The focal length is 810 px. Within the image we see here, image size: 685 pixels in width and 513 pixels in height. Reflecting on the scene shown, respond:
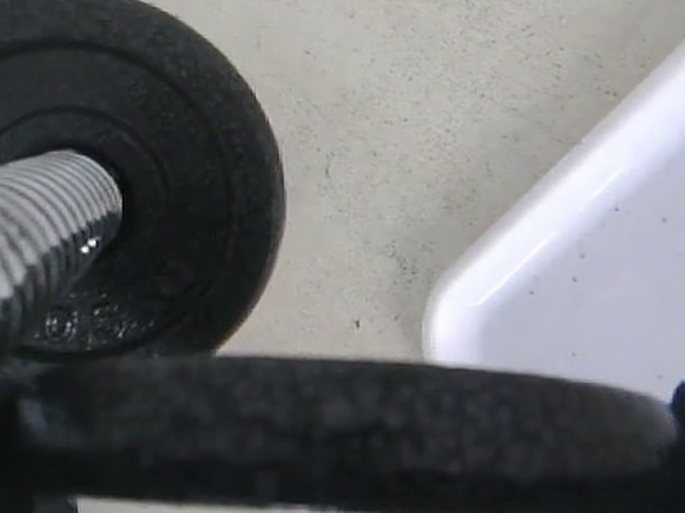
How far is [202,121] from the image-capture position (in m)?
0.155

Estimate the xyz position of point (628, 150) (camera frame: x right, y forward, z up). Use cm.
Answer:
(8.5, 24.2, 3.2)

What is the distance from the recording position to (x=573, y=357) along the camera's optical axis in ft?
0.861

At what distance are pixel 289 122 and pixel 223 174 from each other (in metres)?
0.212

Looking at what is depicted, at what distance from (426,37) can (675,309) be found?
0.136m

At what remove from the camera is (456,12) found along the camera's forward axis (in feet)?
0.966

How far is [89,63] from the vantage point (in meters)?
0.153

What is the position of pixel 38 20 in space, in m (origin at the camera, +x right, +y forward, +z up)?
(-0.056, 0.151, 0.044)

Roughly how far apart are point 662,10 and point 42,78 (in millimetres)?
178

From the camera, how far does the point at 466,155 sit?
0.962 ft

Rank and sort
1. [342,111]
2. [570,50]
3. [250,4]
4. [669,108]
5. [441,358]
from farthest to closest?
[250,4] > [342,111] > [441,358] > [570,50] > [669,108]

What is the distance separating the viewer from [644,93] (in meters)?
0.234

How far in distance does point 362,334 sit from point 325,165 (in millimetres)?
74

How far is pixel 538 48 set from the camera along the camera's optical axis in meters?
0.270

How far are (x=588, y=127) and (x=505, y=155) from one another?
0.106 feet

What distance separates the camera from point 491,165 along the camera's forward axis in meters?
0.285

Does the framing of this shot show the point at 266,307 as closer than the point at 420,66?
No

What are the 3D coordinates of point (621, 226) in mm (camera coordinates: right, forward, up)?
(86, 249, 9)

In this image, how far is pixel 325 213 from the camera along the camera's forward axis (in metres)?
0.349

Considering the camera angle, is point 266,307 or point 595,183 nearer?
point 595,183

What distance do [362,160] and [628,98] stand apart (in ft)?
0.397

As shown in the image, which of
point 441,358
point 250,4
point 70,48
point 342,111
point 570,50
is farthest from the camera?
point 250,4

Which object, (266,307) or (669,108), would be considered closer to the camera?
(669,108)
